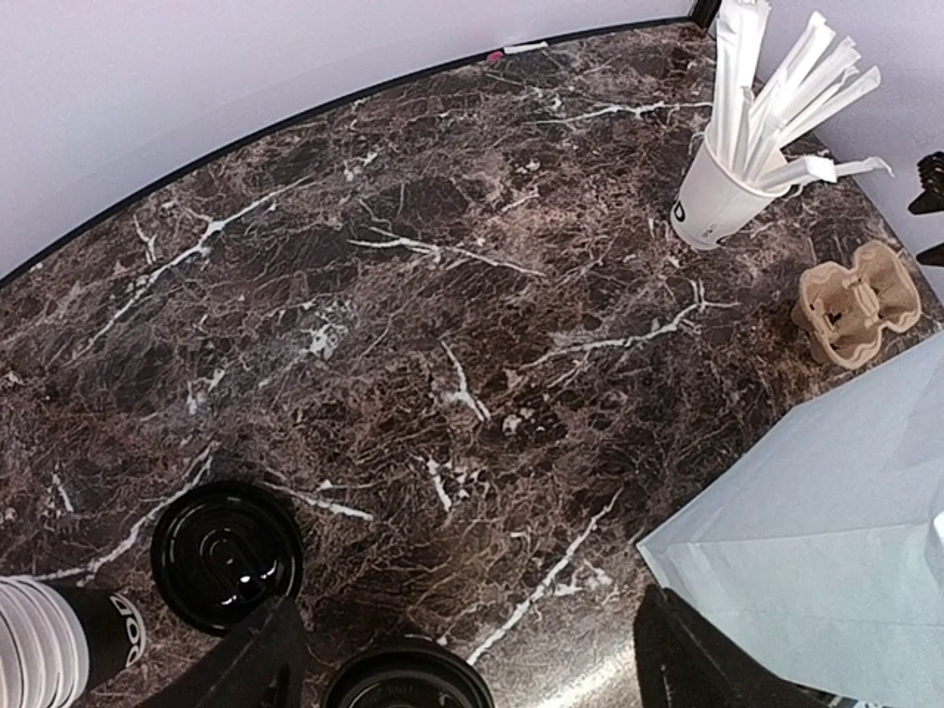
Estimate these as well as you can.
how far left or right do the fingers have to go to be in line with the cup seen at (716, 205)
Answer in cm.
21.6 centimeters right.

Is the cup seen at (716, 205) still farther away than 63 centimeters along the line the tool tip is pointing? Yes or no?
No.

Figure out if the end effector must move up or down in its own image frame to point at the cup seen at (716, 205).
Up.

